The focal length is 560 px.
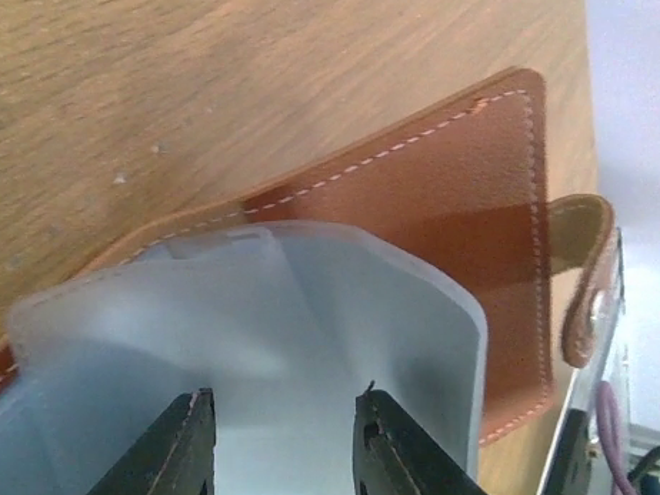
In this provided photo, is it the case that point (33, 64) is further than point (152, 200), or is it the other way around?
point (152, 200)

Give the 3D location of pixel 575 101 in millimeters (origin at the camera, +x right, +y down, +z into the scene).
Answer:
(160, -96, 379)

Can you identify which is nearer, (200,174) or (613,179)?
(200,174)

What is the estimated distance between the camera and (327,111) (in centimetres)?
14.4

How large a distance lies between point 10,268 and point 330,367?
0.06 m

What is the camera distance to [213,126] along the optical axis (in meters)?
0.11

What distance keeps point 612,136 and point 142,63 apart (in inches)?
18.92

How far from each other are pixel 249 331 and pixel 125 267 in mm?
26

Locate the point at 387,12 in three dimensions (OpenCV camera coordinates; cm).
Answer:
(1.7, -7.0, 16.6)

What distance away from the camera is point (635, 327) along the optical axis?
0.59 metres

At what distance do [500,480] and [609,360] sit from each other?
10.12 inches

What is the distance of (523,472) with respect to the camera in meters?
0.32

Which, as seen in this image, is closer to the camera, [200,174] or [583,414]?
[200,174]

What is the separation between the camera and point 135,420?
0.09 metres

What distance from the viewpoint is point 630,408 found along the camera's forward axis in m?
0.66

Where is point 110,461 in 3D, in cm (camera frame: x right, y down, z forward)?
(-3.6, 3.5, 9.0)

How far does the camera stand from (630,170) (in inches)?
19.64

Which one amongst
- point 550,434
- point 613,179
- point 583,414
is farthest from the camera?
point 613,179

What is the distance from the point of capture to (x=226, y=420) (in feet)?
0.34

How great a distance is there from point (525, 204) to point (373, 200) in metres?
0.03

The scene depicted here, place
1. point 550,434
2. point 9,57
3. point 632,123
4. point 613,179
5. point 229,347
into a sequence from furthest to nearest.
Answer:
point 613,179, point 632,123, point 550,434, point 229,347, point 9,57

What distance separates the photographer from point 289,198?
10.1 cm

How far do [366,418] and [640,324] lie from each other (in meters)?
0.59
